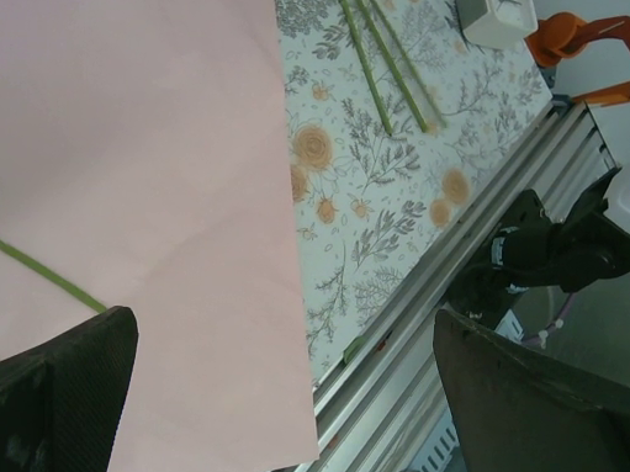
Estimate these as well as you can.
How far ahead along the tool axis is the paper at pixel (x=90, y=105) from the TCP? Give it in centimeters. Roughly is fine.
20 cm
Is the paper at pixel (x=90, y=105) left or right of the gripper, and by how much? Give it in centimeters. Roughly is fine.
left 13 cm
